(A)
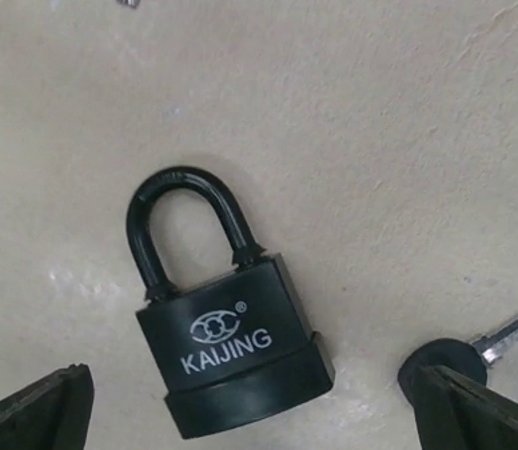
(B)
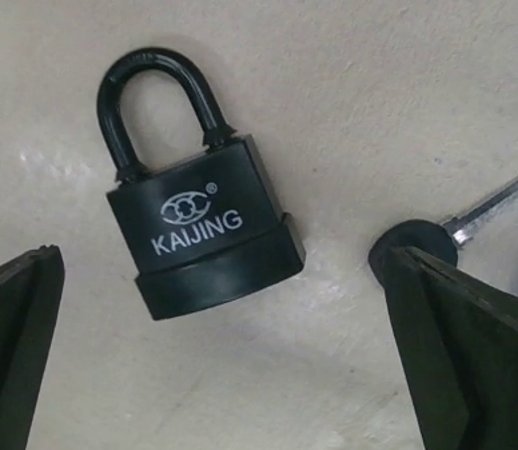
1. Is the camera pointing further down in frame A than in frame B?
no
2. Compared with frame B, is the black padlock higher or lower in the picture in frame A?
lower
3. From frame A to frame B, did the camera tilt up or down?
down
